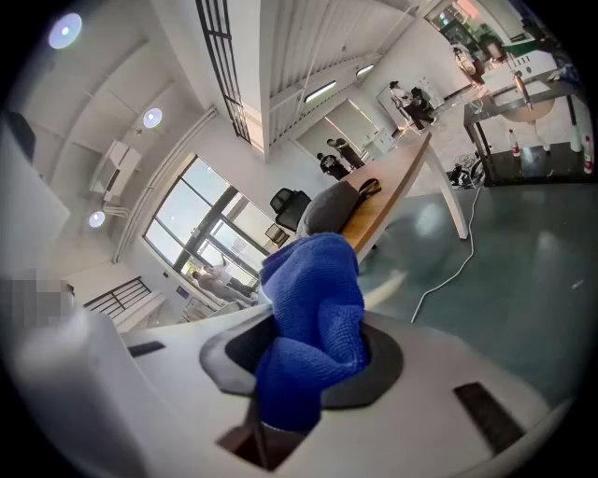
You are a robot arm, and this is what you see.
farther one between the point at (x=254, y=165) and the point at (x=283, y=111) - The point at (x=254, y=165).
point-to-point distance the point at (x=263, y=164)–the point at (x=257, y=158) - 0.27m.
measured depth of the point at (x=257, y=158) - 3.85m.
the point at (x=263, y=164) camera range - 3.90m.
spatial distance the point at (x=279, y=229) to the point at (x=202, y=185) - 3.01m.
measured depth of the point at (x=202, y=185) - 4.01m.
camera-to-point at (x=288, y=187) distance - 4.09m.
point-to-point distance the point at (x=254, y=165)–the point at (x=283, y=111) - 1.73m.
